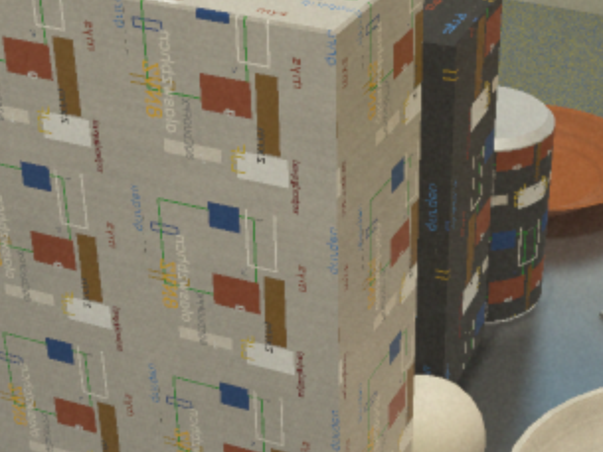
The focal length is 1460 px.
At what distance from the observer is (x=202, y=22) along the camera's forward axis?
0.34 m

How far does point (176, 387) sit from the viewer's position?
0.39 m

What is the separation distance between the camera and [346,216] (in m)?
0.35

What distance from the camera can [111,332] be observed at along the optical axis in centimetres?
39.3

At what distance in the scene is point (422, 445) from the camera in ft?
2.01

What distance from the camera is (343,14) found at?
33.0 centimetres
